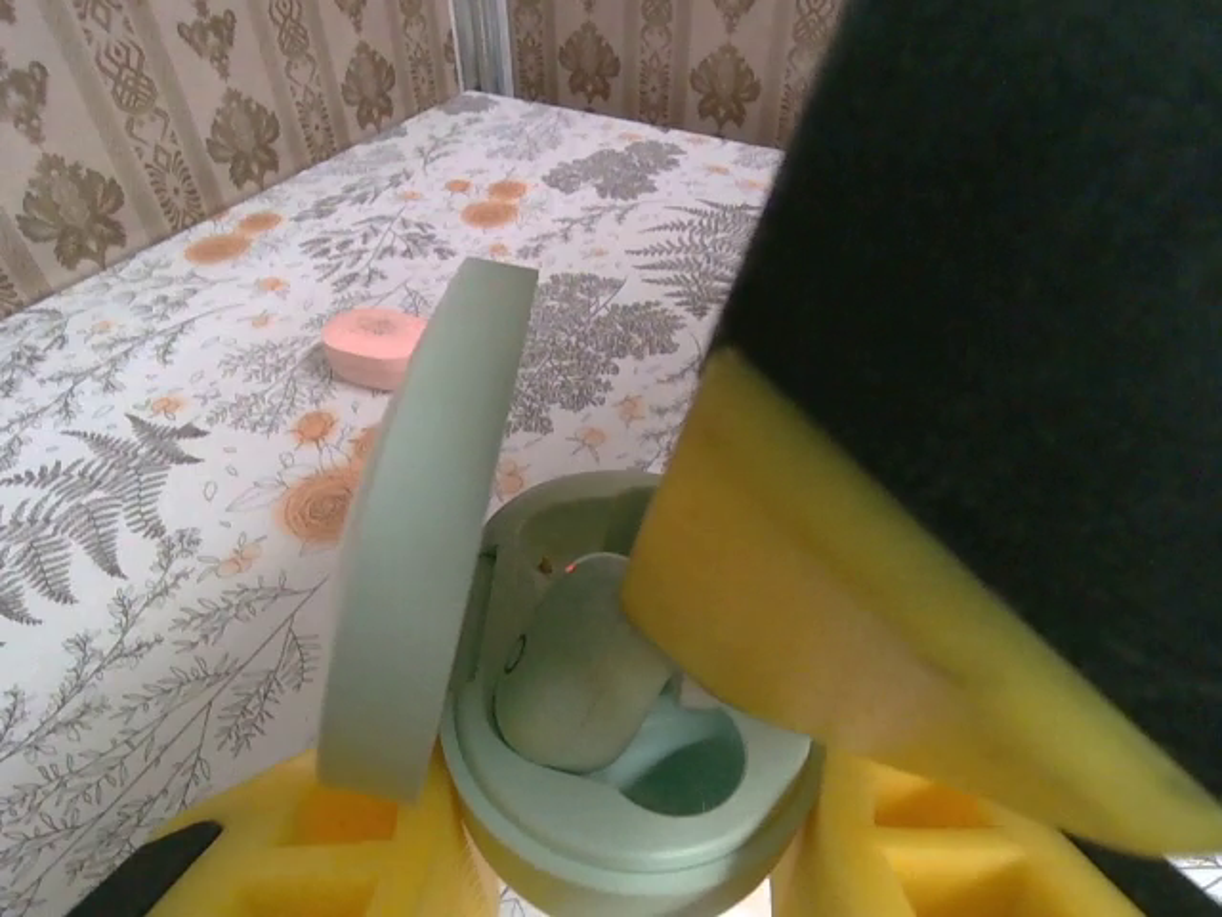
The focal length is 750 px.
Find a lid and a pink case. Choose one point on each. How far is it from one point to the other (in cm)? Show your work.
Lid: pixel (413, 530), depth: about 5.0 cm
Pink case: pixel (367, 342), depth: about 36.9 cm
Gap across the image: about 12.7 cm
Depth gap = 36.9 - 5.0 = 31.9 cm
Total distance = sqrt(gap across the image^2 + depth gap^2) = sqrt(12.7^2 + 31.9^2) = 34.3 cm
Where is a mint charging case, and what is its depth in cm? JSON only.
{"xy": [676, 830], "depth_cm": 6.2}
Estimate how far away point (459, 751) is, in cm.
6.9
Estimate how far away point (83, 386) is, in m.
0.384
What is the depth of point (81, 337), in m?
0.415
